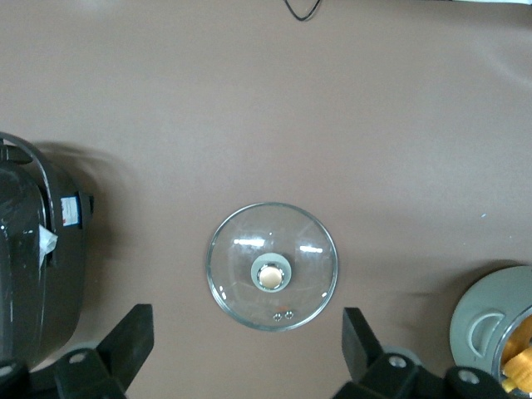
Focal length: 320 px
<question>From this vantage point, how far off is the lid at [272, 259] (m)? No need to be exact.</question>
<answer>~0.55 m.</answer>
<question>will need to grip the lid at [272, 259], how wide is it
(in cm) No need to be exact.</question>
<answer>~24 cm.</answer>
